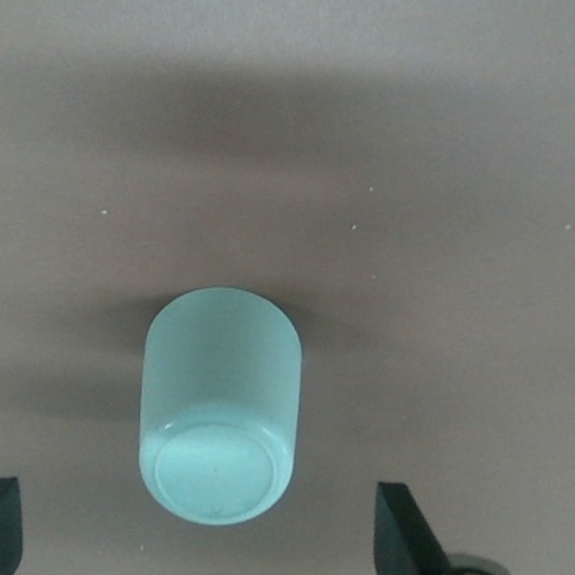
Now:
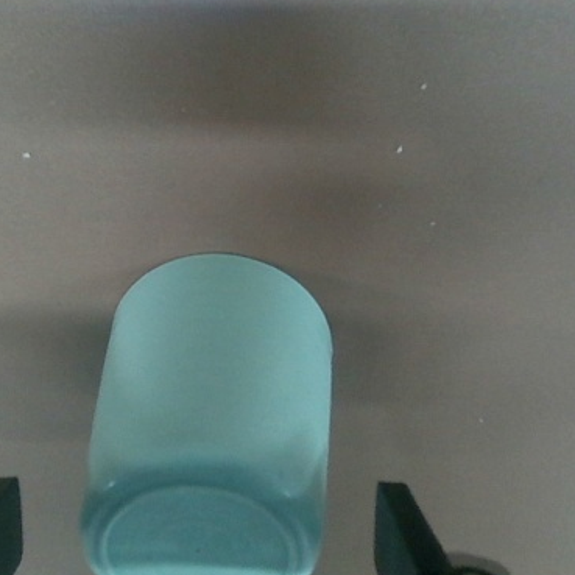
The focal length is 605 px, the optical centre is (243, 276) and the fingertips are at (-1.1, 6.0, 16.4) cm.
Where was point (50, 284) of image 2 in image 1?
[96, 303]
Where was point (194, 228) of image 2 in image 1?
[205, 264]
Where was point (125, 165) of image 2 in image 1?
[154, 205]
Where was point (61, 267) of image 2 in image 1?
[106, 291]
